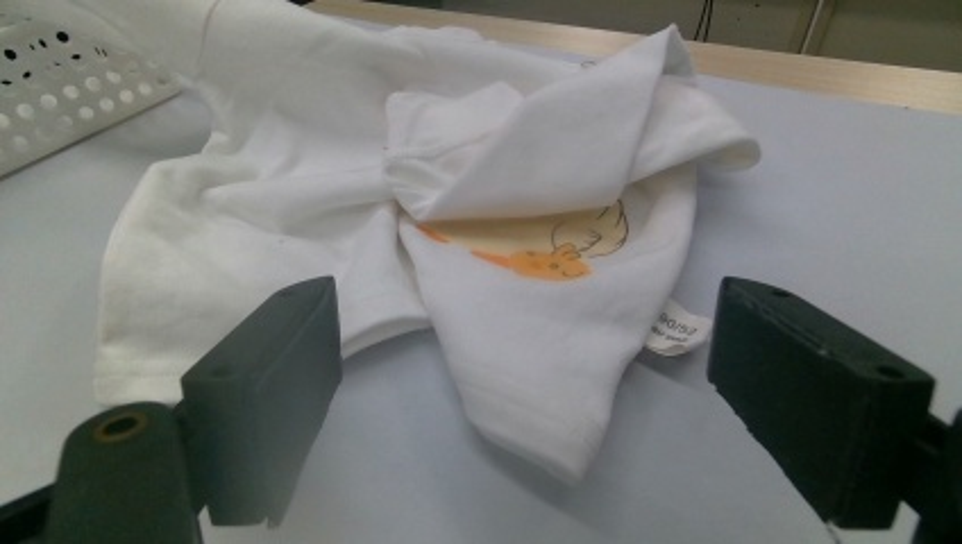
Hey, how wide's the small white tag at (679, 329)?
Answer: 0.017 m
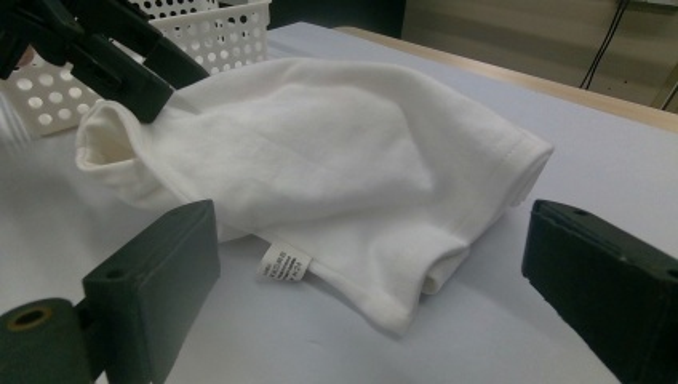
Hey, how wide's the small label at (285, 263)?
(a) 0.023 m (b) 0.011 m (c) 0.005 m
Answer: (a) 0.023 m
